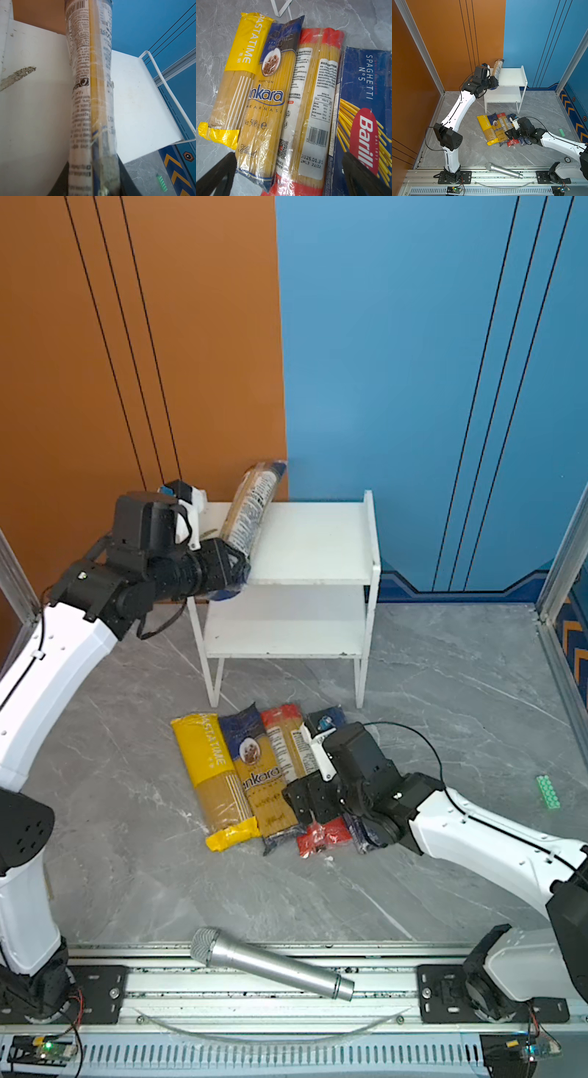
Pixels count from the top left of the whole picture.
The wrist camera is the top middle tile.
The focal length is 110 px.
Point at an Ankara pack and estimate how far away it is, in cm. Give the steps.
Position in the image: (268, 102)
Endpoints: (251, 180), (281, 23)
Size in pixels = sqrt((281 - 251)^2 + (180 - 23)^2) = 160 px
Real size ≈ 25.8 cm
Depth = focal length * real size / size in pixels = 110 * 25.8 / 160 = 17.7 cm
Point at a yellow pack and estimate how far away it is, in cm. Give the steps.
Position in the image: (238, 84)
Endpoints: (215, 142), (256, 12)
Size in pixels = sqrt((256 - 215)^2 + (142 - 12)^2) = 136 px
Real size ≈ 26.1 cm
Depth = focal length * real size / size in pixels = 110 * 26.1 / 136 = 21.1 cm
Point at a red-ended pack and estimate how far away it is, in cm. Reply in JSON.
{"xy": [316, 102], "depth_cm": 16.4}
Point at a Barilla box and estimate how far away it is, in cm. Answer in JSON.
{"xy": [367, 95], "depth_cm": 14.8}
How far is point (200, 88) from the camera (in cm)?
25.4
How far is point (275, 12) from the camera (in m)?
0.261
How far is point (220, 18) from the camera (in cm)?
31.3
